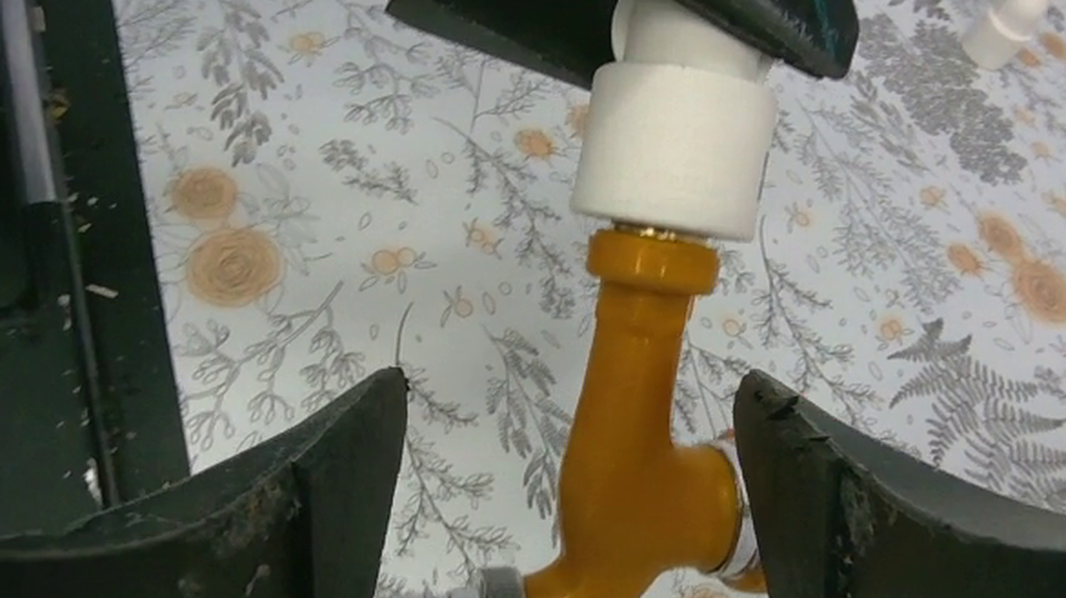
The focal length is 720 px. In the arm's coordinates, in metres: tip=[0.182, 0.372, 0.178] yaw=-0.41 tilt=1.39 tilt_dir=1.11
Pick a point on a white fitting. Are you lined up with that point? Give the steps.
White fitting: at (681, 120)
Spot straight below the gripper: (568, 388)
Offset right in the image: about 0.007 m
Offset up in the image: about 0.031 m
Image right, in the arm's axes = (cos(yaw), sin(yaw)) = (cos(-0.41), sin(-0.41)) = (0.917, -0.399)
Image up, in the arm's axes = (-sin(yaw), cos(yaw)) = (0.399, 0.917)
Move = offset right * image right + offset up * image up = 0.007 * (0.917, -0.399) + 0.031 * (0.399, 0.917) = (0.019, 0.026) m
Target = tip + move = (0.182, 0.372) + (0.019, 0.026) = (0.201, 0.398) m
Distance to move = sqrt(0.019^2 + 0.026^2) = 0.032 m
Lined up (within 0.02 m)? 0.032 >= 0.02, so no
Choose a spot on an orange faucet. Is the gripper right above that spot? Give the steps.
Orange faucet: at (648, 506)
Spot straight below the gripper: (568, 388)
Offset right in the image: about 0.015 m
Offset up in the image: about -0.024 m
Image right, in the arm's axes = (cos(yaw), sin(yaw)) = (cos(-0.41), sin(-0.41)) = (0.917, -0.399)
Image up, in the arm's axes = (-sin(yaw), cos(yaw)) = (0.399, 0.917)
Move = offset right * image right + offset up * image up = 0.015 * (0.917, -0.399) + (-0.024) * (0.399, 0.917) = (0.004, -0.028) m
Target = tip + move = (0.182, 0.372) + (0.004, -0.028) = (0.186, 0.344) m
Distance to move = sqrt(0.004^2 + (-0.028)^2) = 0.028 m
Lined up (within 0.02 m)? 0.028 >= 0.02, so no
